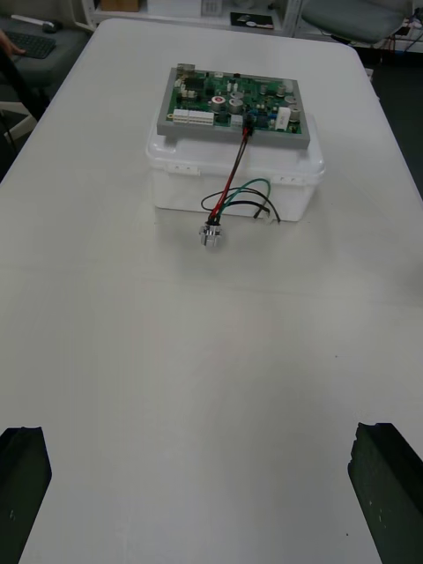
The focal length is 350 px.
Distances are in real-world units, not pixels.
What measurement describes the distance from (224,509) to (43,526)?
0.163 meters

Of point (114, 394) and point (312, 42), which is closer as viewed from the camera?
point (114, 394)

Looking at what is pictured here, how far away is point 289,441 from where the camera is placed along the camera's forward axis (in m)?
0.362

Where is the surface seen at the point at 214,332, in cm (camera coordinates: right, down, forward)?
(0.7, 6.5, 43.3)

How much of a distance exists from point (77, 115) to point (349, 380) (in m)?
0.694

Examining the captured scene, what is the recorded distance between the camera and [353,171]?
2.165 feet

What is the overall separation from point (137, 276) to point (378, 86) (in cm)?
270.0

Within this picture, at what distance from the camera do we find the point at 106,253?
493mm

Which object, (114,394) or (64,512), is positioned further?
(114,394)

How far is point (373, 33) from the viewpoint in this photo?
1934mm

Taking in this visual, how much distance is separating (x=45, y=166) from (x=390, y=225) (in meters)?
0.598

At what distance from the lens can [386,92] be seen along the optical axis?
237.1 cm

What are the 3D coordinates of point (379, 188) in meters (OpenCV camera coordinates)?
(0.314, -0.171, 0.633)

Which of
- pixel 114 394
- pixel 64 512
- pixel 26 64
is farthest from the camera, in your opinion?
pixel 26 64

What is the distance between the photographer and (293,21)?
7.236ft

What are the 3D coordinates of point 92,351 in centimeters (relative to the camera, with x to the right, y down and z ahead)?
(-13.6, 8.3, 40.6)

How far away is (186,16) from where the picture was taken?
2369 millimetres

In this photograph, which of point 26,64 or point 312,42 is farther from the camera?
point 26,64

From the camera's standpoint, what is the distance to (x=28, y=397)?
1.209 ft

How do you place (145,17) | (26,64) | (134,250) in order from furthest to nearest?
1. (145,17)
2. (26,64)
3. (134,250)

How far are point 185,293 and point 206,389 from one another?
13.1cm

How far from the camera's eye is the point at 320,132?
0.736m

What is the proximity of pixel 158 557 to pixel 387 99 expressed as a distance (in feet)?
9.158
